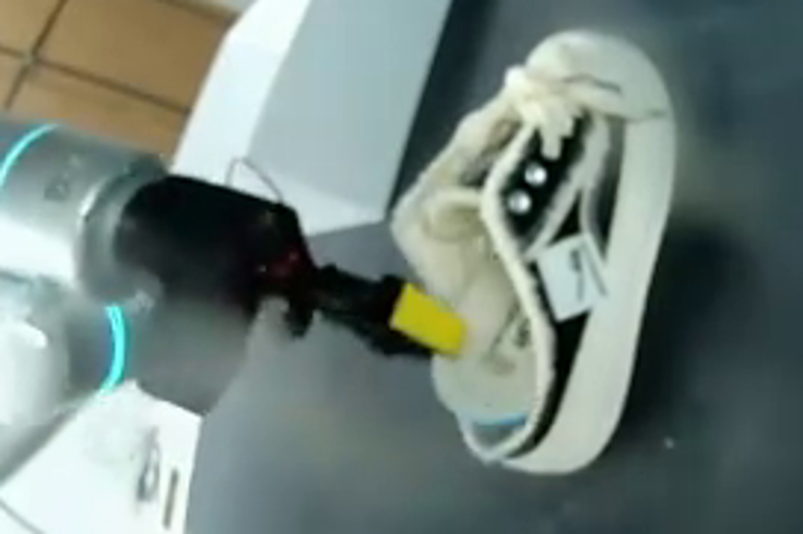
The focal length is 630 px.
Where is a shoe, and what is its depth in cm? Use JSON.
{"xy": [532, 222], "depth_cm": 27.9}
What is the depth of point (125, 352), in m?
0.289
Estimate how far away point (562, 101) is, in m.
0.296
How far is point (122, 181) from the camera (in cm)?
30.5
